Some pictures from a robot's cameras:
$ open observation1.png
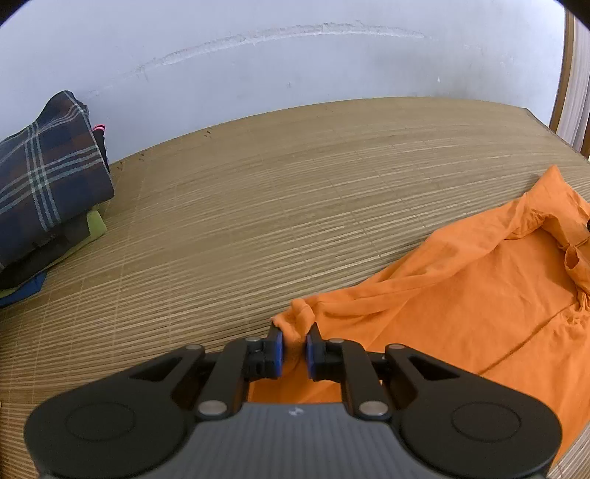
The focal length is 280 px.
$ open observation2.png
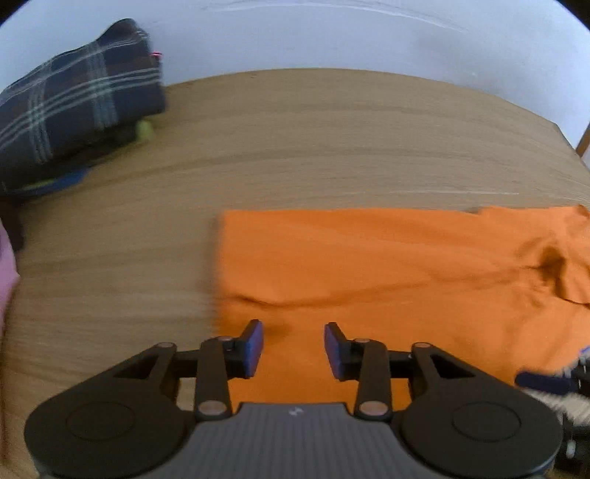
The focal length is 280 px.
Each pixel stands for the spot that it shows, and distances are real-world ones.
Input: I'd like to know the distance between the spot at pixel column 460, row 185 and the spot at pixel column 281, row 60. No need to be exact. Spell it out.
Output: four hundred forty-four millimetres
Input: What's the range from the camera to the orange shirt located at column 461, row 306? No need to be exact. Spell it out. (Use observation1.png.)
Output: one hundred seventy-eight millimetres
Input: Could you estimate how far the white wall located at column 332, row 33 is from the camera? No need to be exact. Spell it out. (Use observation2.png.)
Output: four hundred twenty-seven millimetres
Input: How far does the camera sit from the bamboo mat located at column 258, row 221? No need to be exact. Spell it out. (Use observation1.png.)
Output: two hundred seventy-one millimetres
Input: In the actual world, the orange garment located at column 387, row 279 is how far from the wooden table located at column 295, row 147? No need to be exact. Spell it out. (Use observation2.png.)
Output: two hundred three millimetres
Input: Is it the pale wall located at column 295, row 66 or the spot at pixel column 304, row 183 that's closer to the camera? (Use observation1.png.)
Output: the spot at pixel column 304, row 183
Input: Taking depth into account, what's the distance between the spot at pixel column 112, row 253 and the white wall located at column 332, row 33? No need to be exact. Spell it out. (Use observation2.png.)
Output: five hundred sixty-two millimetres
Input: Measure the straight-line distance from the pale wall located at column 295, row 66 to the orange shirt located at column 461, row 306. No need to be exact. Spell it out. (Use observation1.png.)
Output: four hundred ninety-one millimetres
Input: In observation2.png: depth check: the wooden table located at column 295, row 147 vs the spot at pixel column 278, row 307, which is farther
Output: the wooden table located at column 295, row 147
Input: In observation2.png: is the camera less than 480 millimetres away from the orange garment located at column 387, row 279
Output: yep
